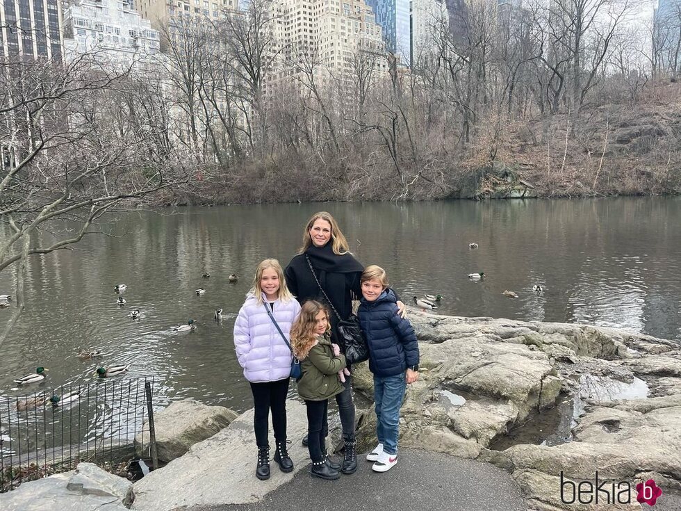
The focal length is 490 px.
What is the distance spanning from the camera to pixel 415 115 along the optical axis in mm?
46094

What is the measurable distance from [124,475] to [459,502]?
3728mm

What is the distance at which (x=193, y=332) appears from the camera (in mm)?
10906

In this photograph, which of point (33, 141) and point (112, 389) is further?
point (112, 389)

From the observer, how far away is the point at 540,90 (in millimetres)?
48812

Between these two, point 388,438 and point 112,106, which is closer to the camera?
point 388,438

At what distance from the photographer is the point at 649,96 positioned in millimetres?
45531

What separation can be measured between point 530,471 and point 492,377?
194cm

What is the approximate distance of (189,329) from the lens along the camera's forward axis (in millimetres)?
10984

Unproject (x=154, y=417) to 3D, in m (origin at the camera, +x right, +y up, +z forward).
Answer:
(-2.38, -2.07, 6.22)

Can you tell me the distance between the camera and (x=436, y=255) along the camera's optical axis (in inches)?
731

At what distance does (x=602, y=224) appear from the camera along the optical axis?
24359 millimetres

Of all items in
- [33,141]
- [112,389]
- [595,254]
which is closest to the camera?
[33,141]

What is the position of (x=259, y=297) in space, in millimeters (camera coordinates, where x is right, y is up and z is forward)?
(-643, -337, 3863)

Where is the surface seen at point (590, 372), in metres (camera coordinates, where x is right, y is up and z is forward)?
(3.46, -1.62, 6.73)

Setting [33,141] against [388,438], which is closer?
[388,438]

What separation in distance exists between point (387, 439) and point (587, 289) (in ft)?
37.6

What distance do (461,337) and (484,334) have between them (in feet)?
1.22

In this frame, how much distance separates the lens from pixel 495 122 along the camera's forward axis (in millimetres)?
42406

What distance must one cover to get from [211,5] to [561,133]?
4479 centimetres

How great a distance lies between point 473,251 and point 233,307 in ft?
33.6

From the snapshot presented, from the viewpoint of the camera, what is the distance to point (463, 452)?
4.21 m

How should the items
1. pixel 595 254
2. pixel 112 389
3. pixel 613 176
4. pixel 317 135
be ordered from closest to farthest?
pixel 112 389 → pixel 595 254 → pixel 613 176 → pixel 317 135
